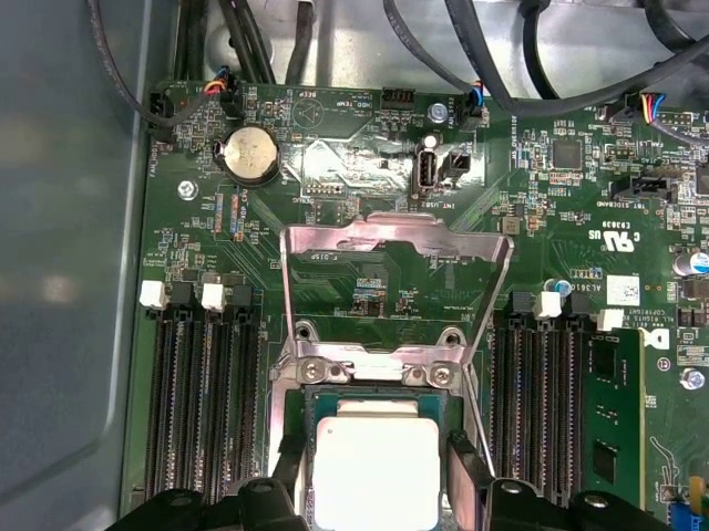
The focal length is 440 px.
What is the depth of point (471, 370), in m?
0.16
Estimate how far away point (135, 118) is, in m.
0.16
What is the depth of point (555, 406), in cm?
16.0
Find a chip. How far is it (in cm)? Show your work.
Pixel: (565, 149)
Opposite edges: (552, 154), (581, 154)
Span in the image = 581 − 552 = 29 px
Real span ≈ 1.1 cm
Depth = focal length × real span / span in the image = 440 × 1.1 / 29 = 16.7 cm
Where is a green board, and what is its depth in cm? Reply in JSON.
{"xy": [535, 183], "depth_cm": 17.1}
